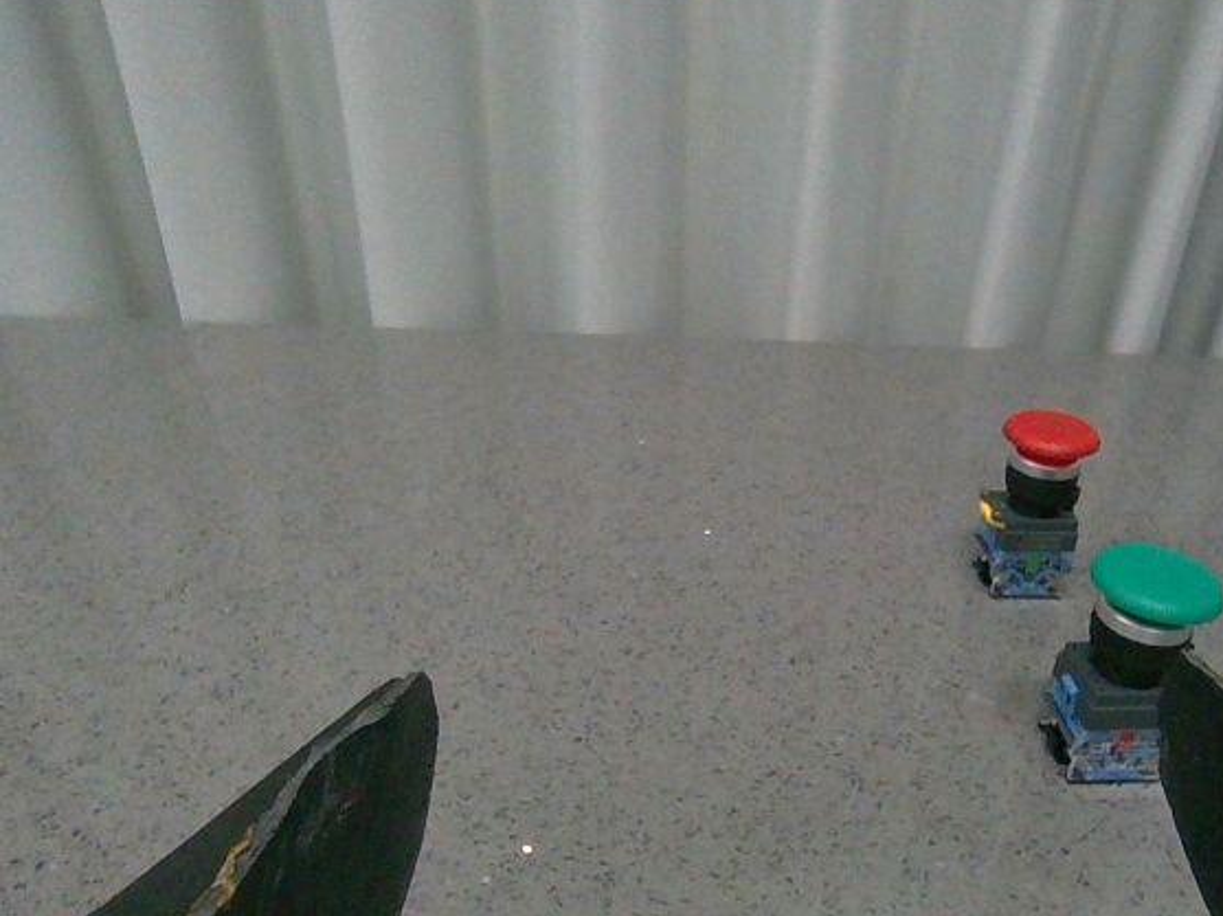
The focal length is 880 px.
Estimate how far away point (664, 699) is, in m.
0.32
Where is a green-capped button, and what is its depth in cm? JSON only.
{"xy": [1158, 585], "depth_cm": 26.1}
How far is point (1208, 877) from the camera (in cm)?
9.0
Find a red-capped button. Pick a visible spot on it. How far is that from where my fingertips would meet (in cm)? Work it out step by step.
Where the fingertips would meet: pixel (778, 694), depth ≈ 10.2 cm
Red-capped button: pixel (1050, 440), depth ≈ 35.1 cm
Forward = object depth − fingertip depth = 35.1 − 10.2 = 24.9 cm
Right of the fingertips ≈ 13.1 cm
Down from the fingertips ≈ -4.9 cm
Distance = √(forward² + right² + down²) = √(24.9² + 13.1² + (-4.9)²) = 28.6 cm
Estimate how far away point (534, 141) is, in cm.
62.3
